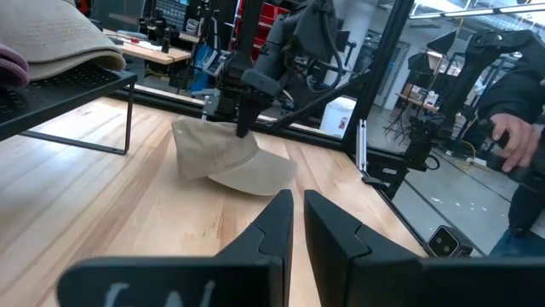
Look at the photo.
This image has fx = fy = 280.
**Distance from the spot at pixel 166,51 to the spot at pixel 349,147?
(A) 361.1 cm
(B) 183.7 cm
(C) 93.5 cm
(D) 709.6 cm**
(B) 183.7 cm

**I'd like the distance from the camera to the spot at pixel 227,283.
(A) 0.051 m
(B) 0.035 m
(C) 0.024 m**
(B) 0.035 m

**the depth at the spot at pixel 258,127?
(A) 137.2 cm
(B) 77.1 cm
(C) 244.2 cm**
(B) 77.1 cm

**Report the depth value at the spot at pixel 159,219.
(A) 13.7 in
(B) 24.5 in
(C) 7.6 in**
(A) 13.7 in

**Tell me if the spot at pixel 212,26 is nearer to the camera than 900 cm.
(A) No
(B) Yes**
(B) Yes

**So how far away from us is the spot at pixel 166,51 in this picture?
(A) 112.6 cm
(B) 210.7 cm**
(B) 210.7 cm

